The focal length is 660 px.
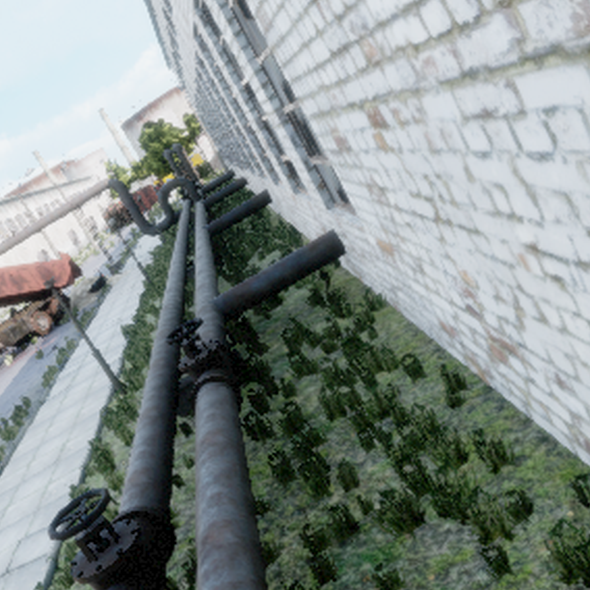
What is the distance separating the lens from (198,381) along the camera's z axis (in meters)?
9.74

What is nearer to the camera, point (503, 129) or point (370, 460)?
point (503, 129)

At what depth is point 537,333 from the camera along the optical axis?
566cm

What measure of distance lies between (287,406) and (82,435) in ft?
23.0

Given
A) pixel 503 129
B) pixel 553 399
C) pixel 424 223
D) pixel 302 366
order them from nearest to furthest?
pixel 503 129, pixel 553 399, pixel 424 223, pixel 302 366

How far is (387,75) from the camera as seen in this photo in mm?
5651

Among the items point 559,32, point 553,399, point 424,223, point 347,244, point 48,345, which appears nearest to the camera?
point 559,32

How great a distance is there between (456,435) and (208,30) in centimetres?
1287

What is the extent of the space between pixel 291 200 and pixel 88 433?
888cm

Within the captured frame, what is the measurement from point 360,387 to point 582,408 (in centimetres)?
455

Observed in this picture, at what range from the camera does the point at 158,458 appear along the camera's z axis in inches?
317

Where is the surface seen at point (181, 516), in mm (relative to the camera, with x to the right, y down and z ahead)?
(-1618, 3103, 8950)

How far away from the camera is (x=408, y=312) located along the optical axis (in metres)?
11.0

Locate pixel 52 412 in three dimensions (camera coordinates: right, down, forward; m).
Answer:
(-6.93, 3.36, 17.88)

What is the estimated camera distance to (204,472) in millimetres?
6802

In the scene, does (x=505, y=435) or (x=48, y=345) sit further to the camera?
(x=48, y=345)

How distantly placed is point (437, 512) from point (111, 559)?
3.09 meters

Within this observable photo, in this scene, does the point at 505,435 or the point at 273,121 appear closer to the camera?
the point at 505,435

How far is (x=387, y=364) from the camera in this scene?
32.4 feet

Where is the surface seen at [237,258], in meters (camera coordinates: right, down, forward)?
(-2.15, -1.19, 23.16)

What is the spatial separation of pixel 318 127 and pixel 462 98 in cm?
523

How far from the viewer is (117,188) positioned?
40.4 m

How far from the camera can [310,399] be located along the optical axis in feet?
34.0
